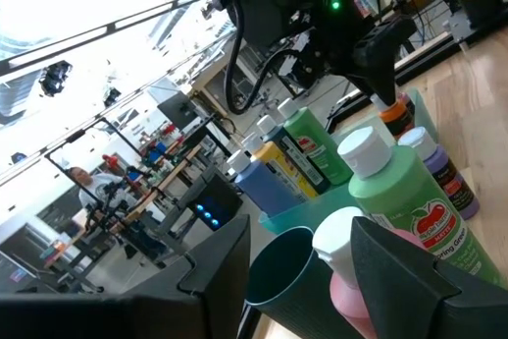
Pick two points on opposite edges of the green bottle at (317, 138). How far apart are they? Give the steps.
Real span ~ 4.7 cm
Endpoints: (303, 151), (325, 132)
Span in pixels = sqrt((325 - 303)**2 + (151 - 132)**2) = 29 px
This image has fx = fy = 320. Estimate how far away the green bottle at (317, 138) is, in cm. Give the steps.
Depth = focal length * real span / span in pixels = 320 * 4.7 / 29 = 51.9 cm
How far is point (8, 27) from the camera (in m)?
2.55
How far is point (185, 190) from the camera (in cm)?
339.5
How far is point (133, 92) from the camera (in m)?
4.05
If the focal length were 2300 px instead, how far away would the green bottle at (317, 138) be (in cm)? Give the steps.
Depth = focal length * real span / span in pixels = 2300 * 4.7 / 29 = 372.8 cm
